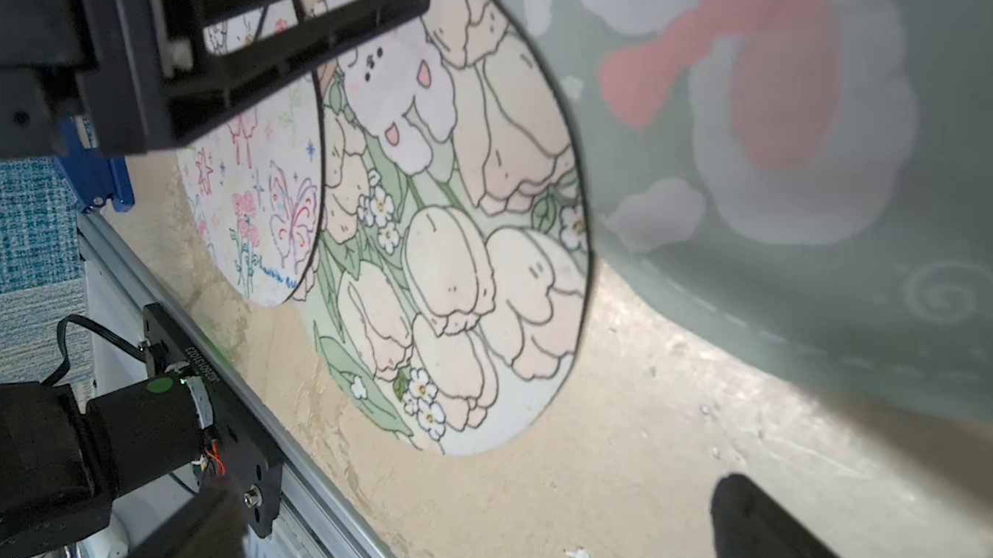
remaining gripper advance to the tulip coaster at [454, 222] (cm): 10
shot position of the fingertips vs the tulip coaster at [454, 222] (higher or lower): lower
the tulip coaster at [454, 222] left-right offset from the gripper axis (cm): left: 1
